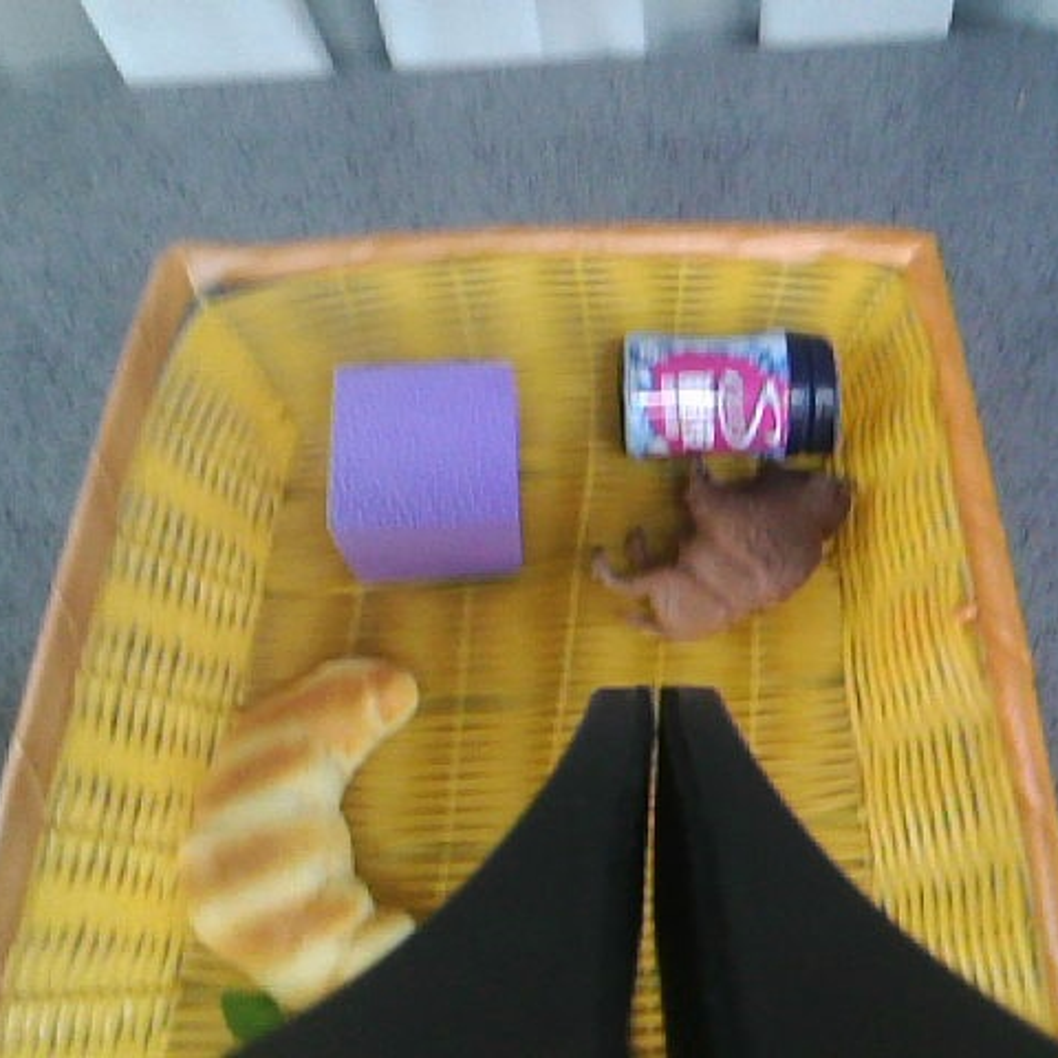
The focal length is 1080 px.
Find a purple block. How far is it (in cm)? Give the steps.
Position in the image: (424, 474)
Opposite edges: (420, 365), (426, 578)
Apparent size = √((426 − 420)² + (578 − 365)²) = 213 px
True size ≈ 7.5 cm
Distance from the camera = focal length × true size / apparent size = 1080 × 7.5 / 213 = 38.0 cm
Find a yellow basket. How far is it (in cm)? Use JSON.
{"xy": [878, 693], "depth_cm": 37.2}
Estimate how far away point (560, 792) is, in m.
0.088
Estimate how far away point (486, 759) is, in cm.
37.4
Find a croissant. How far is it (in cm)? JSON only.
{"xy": [281, 904], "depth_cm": 31.7}
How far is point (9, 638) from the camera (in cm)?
40.0
